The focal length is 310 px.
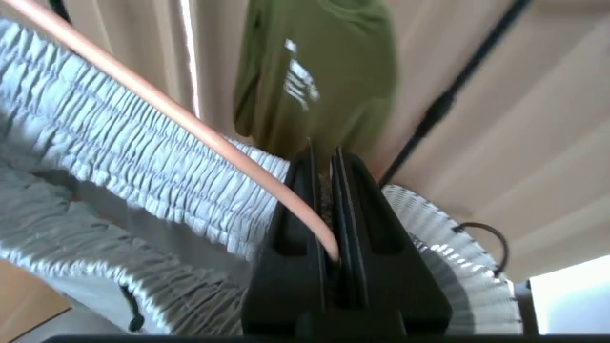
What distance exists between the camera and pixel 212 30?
0.711 metres

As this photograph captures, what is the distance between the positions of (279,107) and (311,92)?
0.408 feet

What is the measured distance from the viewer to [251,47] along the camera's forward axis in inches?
26.59

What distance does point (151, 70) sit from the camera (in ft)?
2.881

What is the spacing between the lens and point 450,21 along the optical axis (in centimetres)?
53.8

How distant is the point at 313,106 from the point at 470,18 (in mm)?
322

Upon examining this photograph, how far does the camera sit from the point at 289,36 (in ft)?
1.702

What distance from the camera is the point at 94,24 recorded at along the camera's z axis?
79.0 centimetres

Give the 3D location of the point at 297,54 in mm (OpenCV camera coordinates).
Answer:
(-6, -194, 503)

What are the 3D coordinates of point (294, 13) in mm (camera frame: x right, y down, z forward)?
(-11, -254, 487)

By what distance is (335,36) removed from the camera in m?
0.404

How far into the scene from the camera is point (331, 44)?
0.417m

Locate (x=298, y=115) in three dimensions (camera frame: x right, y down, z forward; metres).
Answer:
(-0.005, -0.101, 0.547)

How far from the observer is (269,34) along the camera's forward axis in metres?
0.588
